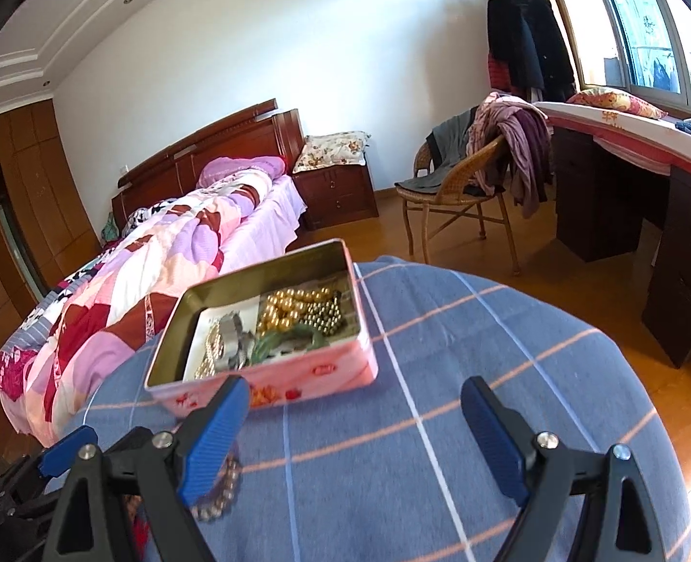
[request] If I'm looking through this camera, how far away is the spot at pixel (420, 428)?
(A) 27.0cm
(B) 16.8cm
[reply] (B) 16.8cm
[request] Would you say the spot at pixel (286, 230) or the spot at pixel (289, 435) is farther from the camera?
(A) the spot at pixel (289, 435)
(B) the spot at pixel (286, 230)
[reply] (B) the spot at pixel (286, 230)
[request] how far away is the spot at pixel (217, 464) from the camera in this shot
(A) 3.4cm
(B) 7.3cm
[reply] (B) 7.3cm
